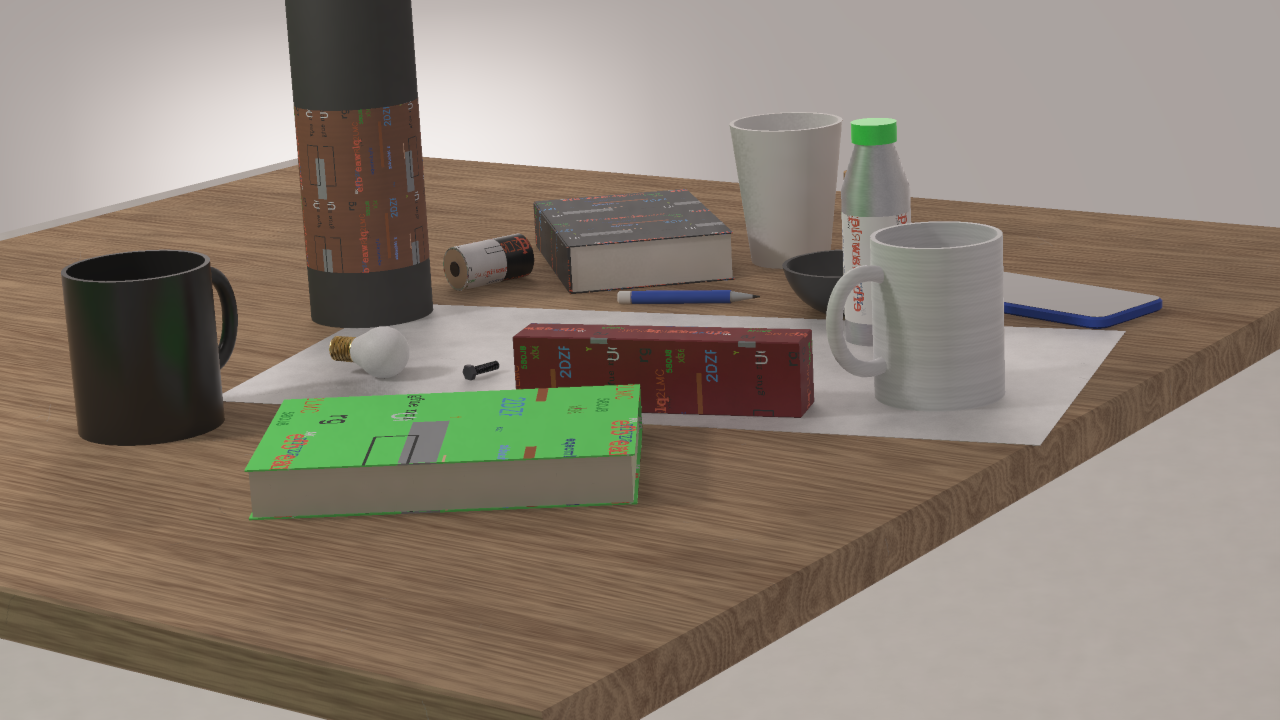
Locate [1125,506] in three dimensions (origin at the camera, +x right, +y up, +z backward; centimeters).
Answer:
(79.6, -24.0, -435.1)

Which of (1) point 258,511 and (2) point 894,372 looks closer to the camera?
(1) point 258,511

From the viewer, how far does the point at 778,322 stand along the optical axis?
1829mm

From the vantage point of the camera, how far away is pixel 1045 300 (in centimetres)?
181.8

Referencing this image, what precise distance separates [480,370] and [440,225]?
511 millimetres

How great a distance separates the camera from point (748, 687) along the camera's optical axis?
3663mm

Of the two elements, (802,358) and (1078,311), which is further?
(1078,311)

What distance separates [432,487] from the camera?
144.8 cm

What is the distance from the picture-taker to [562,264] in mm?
1970

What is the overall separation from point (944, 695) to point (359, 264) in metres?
1.914

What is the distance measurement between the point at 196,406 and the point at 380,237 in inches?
11.02

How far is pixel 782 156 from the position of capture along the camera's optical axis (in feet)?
6.428

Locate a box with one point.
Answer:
(675,366)

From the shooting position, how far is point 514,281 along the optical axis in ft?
6.548

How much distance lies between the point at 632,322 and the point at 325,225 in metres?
0.226

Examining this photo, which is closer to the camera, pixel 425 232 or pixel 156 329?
pixel 156 329

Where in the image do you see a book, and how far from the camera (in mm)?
(632, 241), 1944 mm

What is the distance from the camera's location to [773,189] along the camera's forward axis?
1.970 metres

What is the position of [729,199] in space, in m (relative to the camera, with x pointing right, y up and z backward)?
(0.076, 0.137, -2.261)
